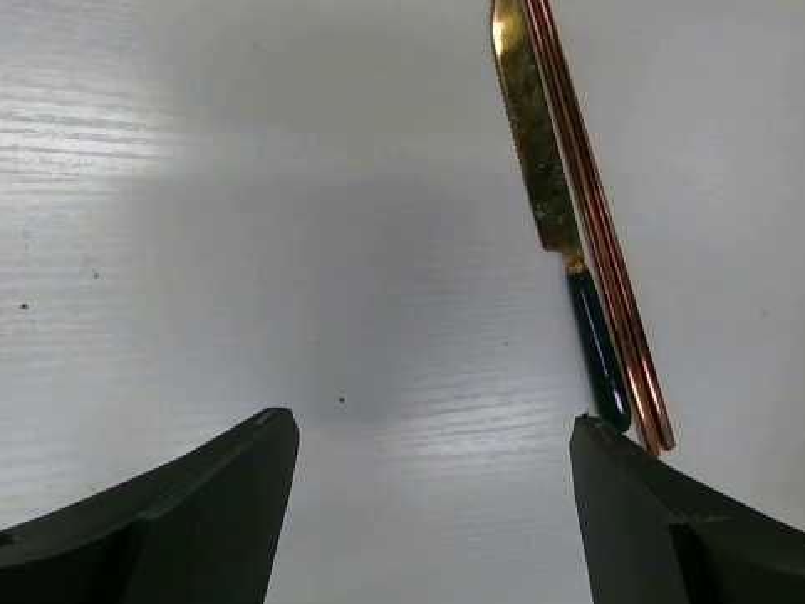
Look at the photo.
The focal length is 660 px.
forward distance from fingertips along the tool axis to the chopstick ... 0.105 m
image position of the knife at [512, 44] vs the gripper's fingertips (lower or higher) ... higher
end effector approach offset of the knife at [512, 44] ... 0.154 m
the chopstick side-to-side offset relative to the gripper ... right: 0.090 m
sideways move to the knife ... right: 0.026 m
